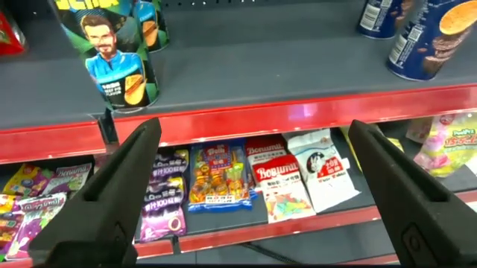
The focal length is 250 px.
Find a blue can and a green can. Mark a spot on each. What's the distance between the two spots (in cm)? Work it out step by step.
Blue can: pixel (431, 37), depth ≈ 29.2 cm
Green can: pixel (98, 21), depth ≈ 21.5 cm
Offset across the image ≈ 35.3 cm
Depth offset = 29.2 - 21.5 = 7.7 cm
Straight-line distance = √(offset across the image² + depth offset²) = √(35.3² + 7.7²) = 36.1 cm
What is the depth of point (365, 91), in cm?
31.8
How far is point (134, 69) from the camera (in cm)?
25.6
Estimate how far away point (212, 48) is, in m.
0.39
